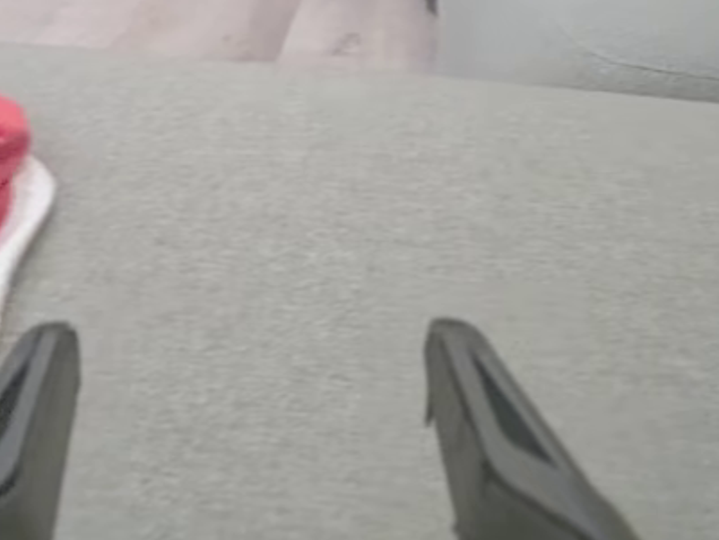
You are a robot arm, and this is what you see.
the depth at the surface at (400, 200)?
30.3 cm

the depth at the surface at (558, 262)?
27.9 cm

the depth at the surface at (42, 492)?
8.5 cm

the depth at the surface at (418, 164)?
33.0 cm

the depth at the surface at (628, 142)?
37.0 cm

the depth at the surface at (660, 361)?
24.2 cm

